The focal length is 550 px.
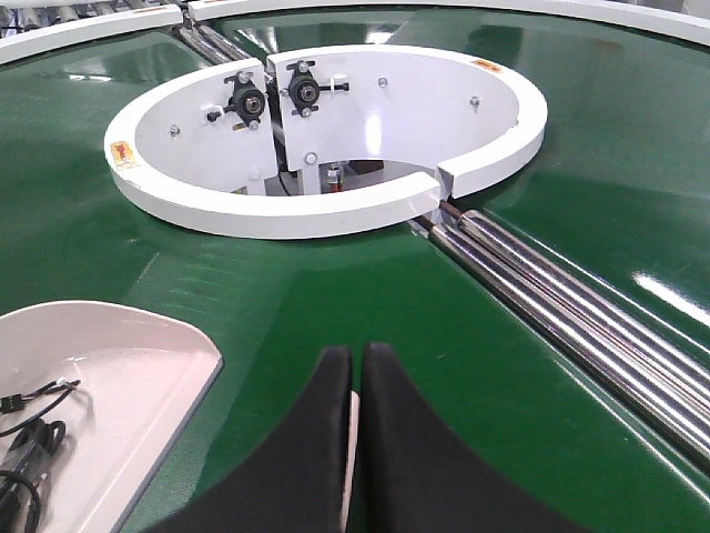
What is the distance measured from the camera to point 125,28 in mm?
1349

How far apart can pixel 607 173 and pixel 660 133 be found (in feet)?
0.543

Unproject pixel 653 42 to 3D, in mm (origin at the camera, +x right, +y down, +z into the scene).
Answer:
(629, -437, 1165)

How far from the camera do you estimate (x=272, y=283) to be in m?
0.551

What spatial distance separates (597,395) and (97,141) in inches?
30.20

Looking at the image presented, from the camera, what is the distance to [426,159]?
3.652 ft

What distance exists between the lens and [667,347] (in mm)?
470

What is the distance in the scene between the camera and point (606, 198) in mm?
667

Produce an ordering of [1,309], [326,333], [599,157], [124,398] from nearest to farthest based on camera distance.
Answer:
[124,398] < [326,333] < [1,309] < [599,157]

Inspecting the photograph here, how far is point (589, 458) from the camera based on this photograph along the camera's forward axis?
0.389 meters

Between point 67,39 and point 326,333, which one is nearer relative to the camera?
point 326,333

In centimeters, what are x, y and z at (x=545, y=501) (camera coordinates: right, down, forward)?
(12.4, 16.5, 36.2)

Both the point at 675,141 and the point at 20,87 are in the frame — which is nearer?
the point at 675,141

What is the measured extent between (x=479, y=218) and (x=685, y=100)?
20.44 inches

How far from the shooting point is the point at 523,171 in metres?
0.731

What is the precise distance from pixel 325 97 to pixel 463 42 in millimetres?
368

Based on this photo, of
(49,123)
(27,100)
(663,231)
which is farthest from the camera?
(27,100)

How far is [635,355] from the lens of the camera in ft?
1.522

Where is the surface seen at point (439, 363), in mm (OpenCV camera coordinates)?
(71, 96, 461)

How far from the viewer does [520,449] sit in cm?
39.4

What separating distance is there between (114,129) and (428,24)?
0.866 metres

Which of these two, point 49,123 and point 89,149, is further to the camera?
point 49,123

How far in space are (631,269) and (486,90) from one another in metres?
0.486
